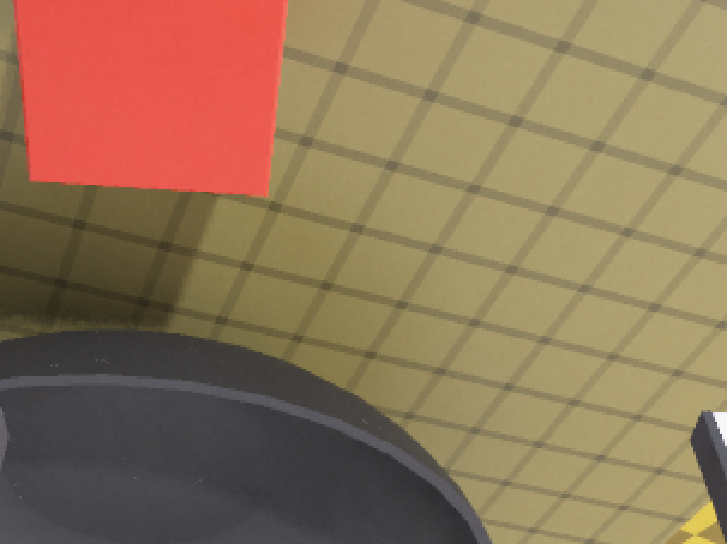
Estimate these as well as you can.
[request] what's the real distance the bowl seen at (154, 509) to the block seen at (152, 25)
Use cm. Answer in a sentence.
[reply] The Euclidean distance from the bowl seen at (154, 509) to the block seen at (152, 25) measures 19.2 cm.
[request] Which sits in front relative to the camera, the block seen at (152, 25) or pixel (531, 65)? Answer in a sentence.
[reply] Of the two, the block seen at (152, 25) and pixel (531, 65), the one nearest the camera is the block seen at (152, 25).
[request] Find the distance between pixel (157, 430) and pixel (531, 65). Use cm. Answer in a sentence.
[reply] The estimated distance from pixel (531, 65) to pixel (157, 430) is 14.2 cm.
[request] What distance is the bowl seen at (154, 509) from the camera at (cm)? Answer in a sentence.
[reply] The bowl seen at (154, 509) has a depth from the camera of 31.8 cm.
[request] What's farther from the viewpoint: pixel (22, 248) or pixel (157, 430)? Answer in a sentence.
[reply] Between pixel (157, 430) and pixel (22, 248), the one that lies farther from the camera is pixel (157, 430).
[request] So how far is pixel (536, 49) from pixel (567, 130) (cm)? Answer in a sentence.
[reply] A straight line from pixel (536, 49) to pixel (567, 130) would be 2.3 cm long.
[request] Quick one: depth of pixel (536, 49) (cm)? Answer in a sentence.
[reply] From the lens, pixel (536, 49) is about 21.7 cm away.
